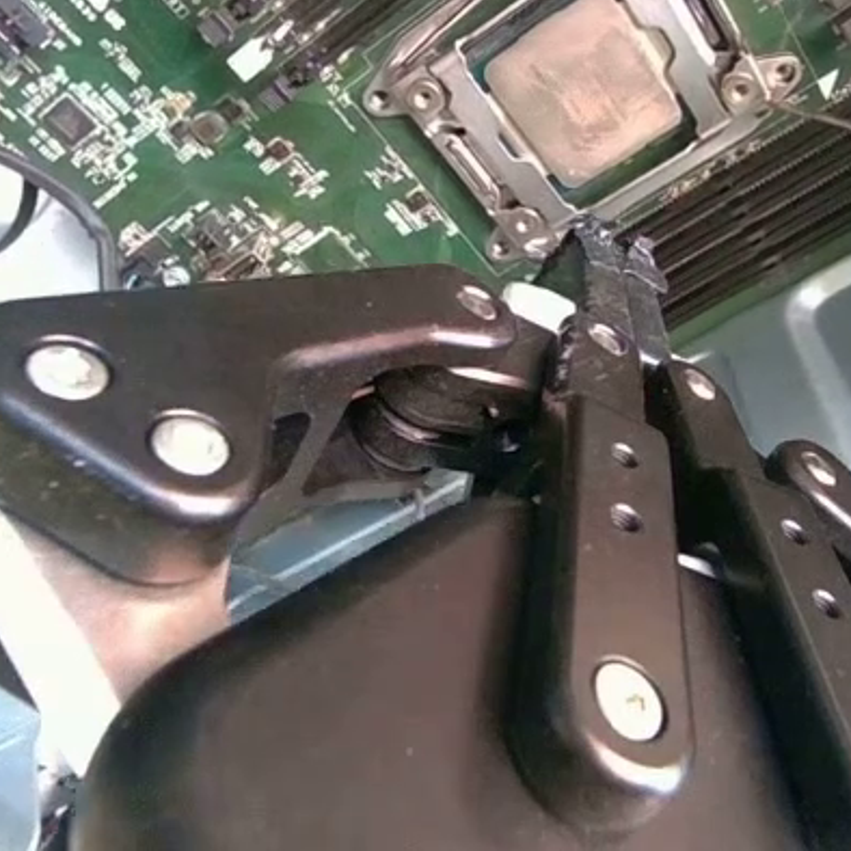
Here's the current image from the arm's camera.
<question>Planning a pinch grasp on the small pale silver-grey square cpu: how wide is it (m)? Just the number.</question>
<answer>0.042</answer>
